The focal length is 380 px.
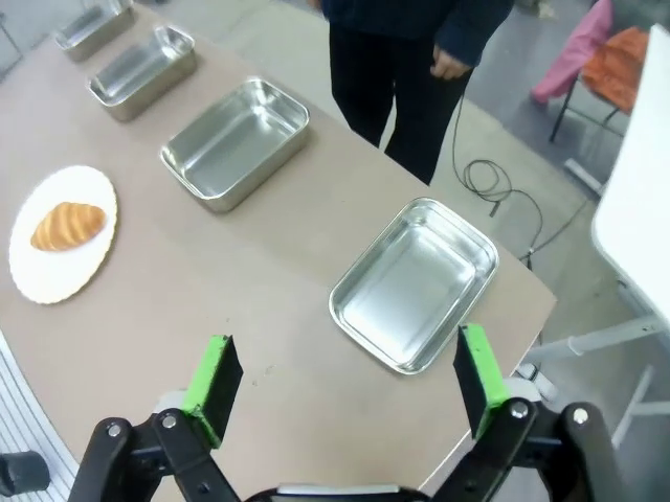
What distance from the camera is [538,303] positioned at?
1.432 ft

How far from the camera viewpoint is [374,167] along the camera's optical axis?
0.51m

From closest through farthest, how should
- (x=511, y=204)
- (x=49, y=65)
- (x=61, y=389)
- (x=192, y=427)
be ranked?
(x=192, y=427) < (x=61, y=389) < (x=49, y=65) < (x=511, y=204)

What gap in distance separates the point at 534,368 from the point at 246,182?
1279 mm

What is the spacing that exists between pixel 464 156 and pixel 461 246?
1.32 metres

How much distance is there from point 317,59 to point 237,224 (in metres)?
1.65

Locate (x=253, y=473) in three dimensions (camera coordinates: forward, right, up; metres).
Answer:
(0.372, -0.083, -0.232)

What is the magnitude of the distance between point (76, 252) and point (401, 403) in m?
0.47

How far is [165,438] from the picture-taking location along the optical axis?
86 millimetres

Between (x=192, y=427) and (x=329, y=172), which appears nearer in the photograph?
(x=192, y=427)

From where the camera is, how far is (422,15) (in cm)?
57.6

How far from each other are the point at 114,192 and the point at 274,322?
304mm

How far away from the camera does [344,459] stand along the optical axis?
37.5cm

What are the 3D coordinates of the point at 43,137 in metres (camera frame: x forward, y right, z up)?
(0.532, -0.523, 0.229)

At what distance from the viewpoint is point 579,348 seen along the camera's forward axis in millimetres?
869

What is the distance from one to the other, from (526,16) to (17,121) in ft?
9.68

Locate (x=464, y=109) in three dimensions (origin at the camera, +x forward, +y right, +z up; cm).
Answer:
(172.4, 67.3, 76.7)

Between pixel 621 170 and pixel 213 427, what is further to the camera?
pixel 621 170

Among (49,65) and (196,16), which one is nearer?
(49,65)

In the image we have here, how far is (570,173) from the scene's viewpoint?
5.169ft

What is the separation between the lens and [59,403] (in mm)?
392

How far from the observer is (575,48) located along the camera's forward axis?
1.33 meters

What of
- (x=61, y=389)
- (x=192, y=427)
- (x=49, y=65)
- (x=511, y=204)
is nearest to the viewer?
(x=192, y=427)
